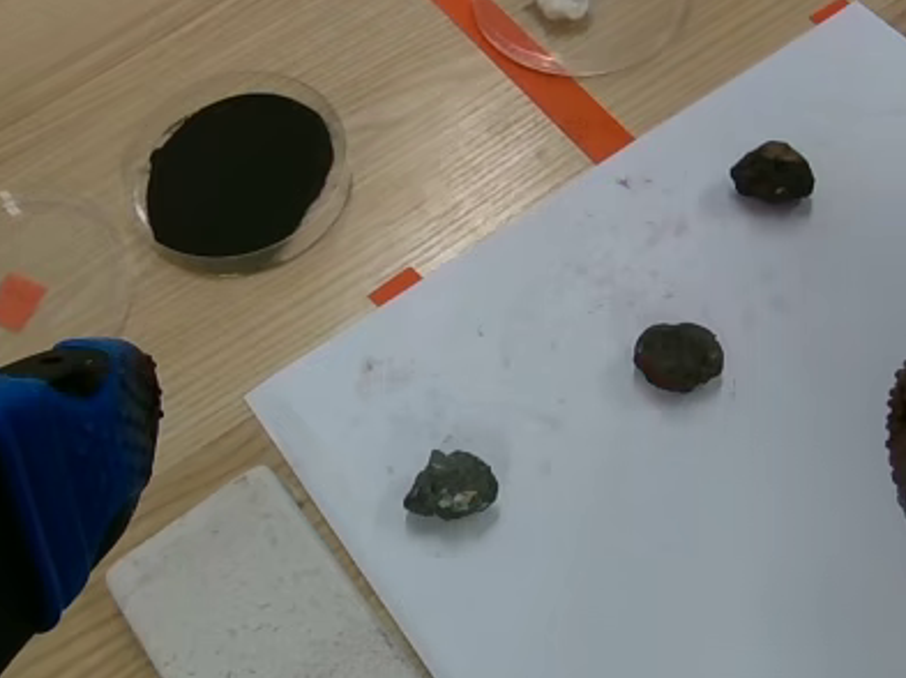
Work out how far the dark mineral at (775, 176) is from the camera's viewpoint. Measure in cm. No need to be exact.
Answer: roughly 32 cm
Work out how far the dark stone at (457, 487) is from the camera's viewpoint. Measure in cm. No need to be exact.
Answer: roughly 28 cm
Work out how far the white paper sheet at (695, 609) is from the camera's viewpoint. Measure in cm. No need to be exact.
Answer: roughly 28 cm
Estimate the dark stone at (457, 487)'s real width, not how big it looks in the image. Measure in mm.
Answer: roughly 24 mm
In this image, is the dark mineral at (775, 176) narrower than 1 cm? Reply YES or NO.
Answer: NO
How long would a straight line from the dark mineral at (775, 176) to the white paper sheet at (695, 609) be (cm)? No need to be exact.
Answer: roughly 16 cm
